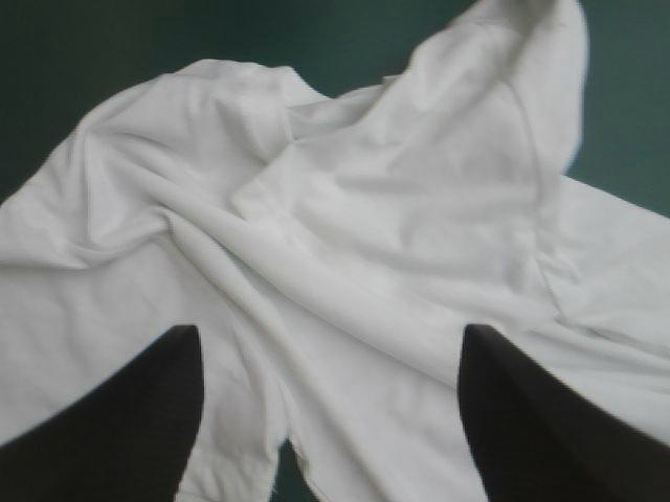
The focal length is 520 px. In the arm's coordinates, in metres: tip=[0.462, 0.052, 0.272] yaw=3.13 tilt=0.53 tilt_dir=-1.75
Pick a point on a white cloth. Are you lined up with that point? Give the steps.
White cloth: at (331, 237)
Going straight down, the gripper lands at: (303, 328)
Offset right in the image: about 0.017 m
Offset up in the image: about 0.053 m
Image right, in the arm's axes = (cos(yaw), sin(yaw)) = (cos(3.13), sin(3.13)) = (-1.000, 0.012)
Image up, in the arm's axes = (-sin(yaw), cos(yaw)) = (-0.012, -1.000)
Move = offset right * image right + offset up * image up = 0.017 * (-1.000, 0.012) + 0.053 * (-0.012, -1.000) = (-0.018, -0.053) m
Goal = tip + move = (0.462, 0.052) + (-0.018, -0.053) = (0.444, -0.001) m
Length of the move = sqrt((-0.018)^2 + (-0.053)^2) = 0.056 m
Lined up (within 0.02 m)? 0.056 >= 0.02, so no
